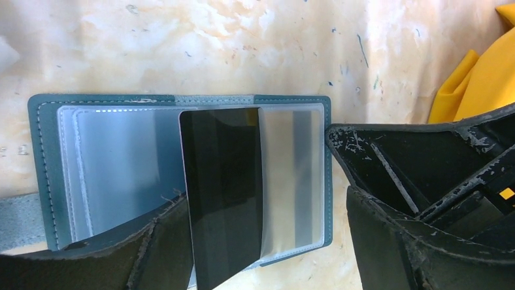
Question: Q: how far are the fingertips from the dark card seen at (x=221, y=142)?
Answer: 0.038m

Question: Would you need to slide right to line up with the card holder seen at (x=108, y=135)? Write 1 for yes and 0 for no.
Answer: 0

